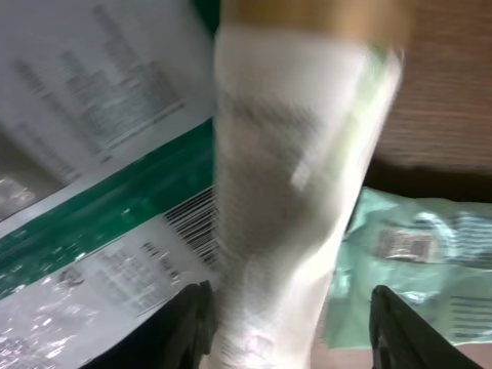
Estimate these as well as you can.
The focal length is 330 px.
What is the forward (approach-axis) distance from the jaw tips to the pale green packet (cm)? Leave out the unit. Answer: 4.8
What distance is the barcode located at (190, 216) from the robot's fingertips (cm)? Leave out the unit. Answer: 4.7
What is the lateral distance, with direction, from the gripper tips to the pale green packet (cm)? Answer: right by 8.0
